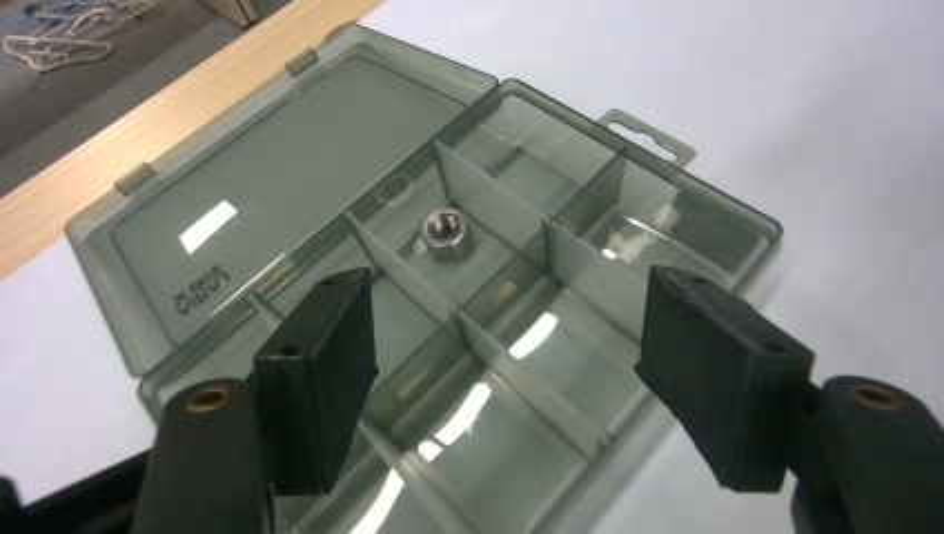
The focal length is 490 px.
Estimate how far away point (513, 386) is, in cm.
18.7
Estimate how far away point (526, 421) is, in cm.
18.4
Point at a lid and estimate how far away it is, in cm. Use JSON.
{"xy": [199, 223], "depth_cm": 24.3}
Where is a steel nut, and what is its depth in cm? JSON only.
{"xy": [446, 236], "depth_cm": 22.2}
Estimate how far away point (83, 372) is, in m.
0.22
